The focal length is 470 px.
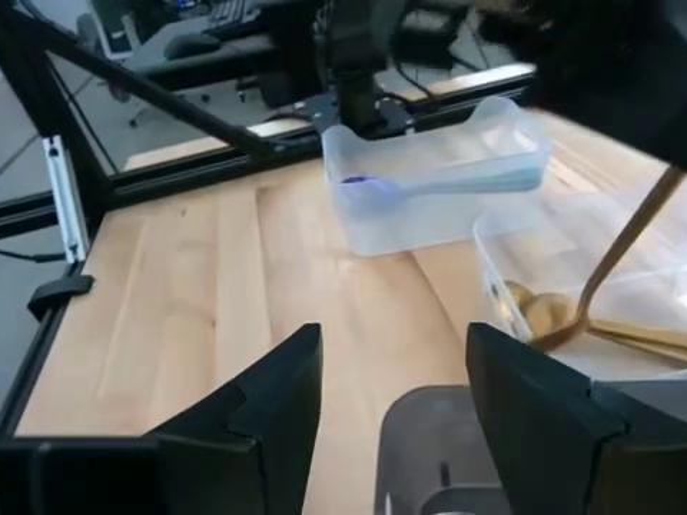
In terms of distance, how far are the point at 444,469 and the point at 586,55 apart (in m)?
0.191

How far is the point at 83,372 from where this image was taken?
0.385m

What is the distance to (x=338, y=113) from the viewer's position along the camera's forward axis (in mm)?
665

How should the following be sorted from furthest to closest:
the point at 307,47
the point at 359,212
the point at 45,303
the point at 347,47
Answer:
the point at 307,47 > the point at 347,47 > the point at 45,303 > the point at 359,212

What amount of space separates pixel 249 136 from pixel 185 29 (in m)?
0.625

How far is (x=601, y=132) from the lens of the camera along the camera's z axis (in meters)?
0.161

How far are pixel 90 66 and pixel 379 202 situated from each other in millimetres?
372

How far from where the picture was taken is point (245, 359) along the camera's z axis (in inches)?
14.32

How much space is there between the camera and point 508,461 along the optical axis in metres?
0.084

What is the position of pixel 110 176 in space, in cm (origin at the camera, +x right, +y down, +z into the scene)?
(-30.7, -10.7, 62.1)

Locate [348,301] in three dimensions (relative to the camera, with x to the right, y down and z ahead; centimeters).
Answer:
(0.5, 3.7, 39.8)

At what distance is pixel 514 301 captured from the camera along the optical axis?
12.46 inches

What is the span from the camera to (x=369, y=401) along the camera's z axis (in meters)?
0.313

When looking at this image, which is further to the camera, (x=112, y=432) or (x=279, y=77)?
(x=279, y=77)

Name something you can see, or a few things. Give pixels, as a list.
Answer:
- gold spoon (607, 263)
- tub (504, 285)

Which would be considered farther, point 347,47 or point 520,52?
point 347,47

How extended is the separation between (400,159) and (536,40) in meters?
0.426

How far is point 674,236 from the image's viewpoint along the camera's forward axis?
0.392 m
